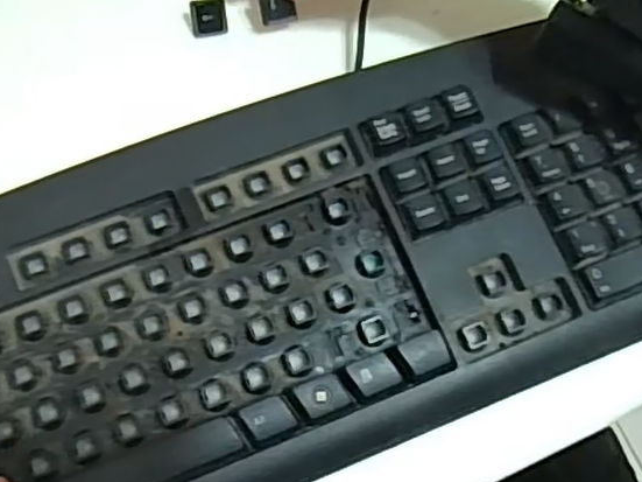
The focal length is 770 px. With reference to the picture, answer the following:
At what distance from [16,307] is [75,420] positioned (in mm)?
55

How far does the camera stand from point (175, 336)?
12.89 inches

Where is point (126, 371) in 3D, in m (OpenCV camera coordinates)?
(-0.083, 0.056, 0.322)

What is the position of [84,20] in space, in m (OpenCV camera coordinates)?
(-0.121, -0.112, 0.392)

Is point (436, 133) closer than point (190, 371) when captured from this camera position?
No

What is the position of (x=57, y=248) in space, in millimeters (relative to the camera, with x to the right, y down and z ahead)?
(-115, 3, 333)

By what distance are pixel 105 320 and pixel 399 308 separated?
0.13 metres

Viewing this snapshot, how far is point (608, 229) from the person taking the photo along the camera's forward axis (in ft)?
1.15

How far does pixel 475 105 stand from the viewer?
1.188ft

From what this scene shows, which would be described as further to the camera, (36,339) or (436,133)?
(436,133)

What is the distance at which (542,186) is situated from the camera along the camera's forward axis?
35.3cm

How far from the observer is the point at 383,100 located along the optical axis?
1.176 feet

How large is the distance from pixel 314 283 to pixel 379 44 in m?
0.13

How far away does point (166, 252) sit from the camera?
334mm

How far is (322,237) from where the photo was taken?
0.34m

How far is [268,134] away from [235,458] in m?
0.14

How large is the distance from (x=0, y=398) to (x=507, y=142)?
249 mm

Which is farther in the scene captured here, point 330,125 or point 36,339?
point 330,125

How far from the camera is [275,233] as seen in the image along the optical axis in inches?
13.50

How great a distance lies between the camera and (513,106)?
1.197 ft

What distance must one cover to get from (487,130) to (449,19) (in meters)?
0.07
